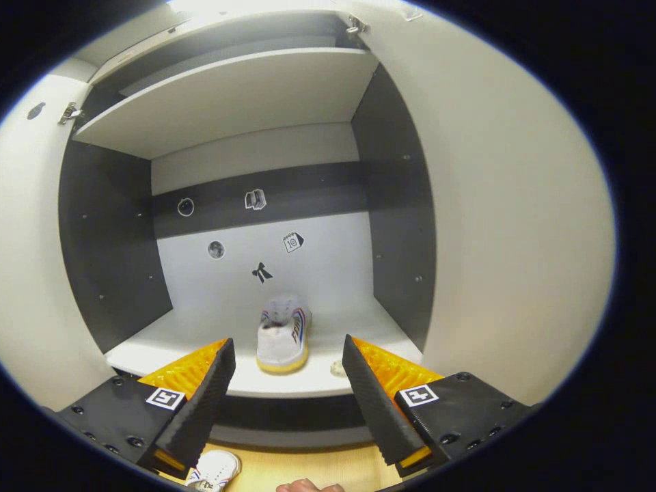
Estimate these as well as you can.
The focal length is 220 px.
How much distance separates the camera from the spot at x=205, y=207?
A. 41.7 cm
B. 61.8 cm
A.
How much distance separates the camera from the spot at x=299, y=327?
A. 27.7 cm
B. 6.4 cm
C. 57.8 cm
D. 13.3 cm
A.
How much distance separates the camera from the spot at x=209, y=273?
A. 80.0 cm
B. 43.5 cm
B.
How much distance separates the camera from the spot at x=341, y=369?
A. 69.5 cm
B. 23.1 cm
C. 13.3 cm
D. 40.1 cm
B.
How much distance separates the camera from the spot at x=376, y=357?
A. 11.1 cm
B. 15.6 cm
A.
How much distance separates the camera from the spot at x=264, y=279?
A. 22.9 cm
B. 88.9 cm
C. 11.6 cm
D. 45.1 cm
D.
